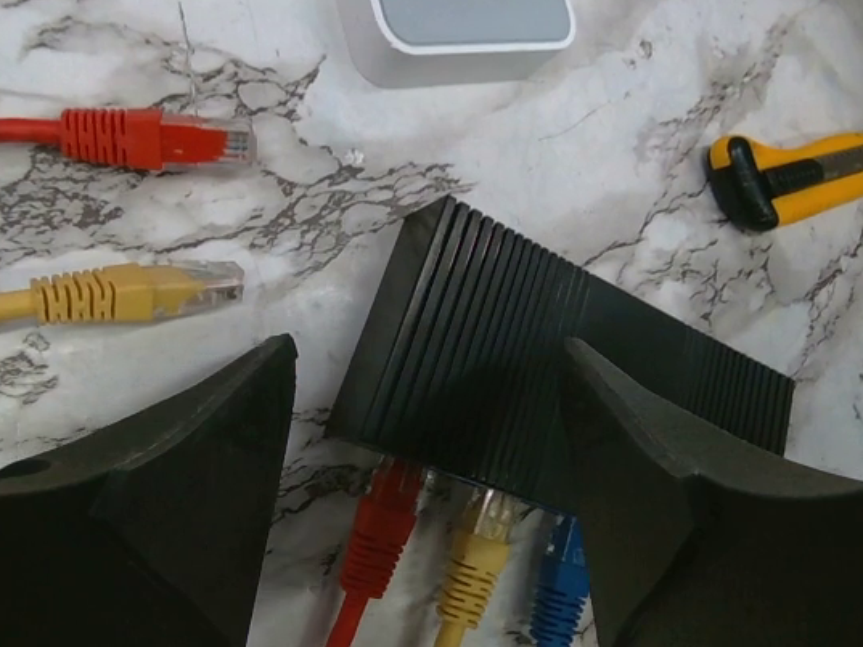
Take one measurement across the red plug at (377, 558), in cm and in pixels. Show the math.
Actual size ~ 1.2 cm
Edges: (348, 551), (396, 563)
Apparent size = sqrt((396 - 348)**2 + (563 - 551)**2) = 49 px
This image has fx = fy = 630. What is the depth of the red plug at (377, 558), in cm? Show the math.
Depth = focal length * actual size / apparent size = 630 * 1.2 / 49 = 15.4 cm
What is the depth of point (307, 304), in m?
0.17
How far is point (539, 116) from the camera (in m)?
0.22
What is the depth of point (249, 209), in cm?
16.7
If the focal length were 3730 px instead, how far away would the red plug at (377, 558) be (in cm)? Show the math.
Depth = focal length * actual size / apparent size = 3730 * 1.2 / 49 = 91.3 cm
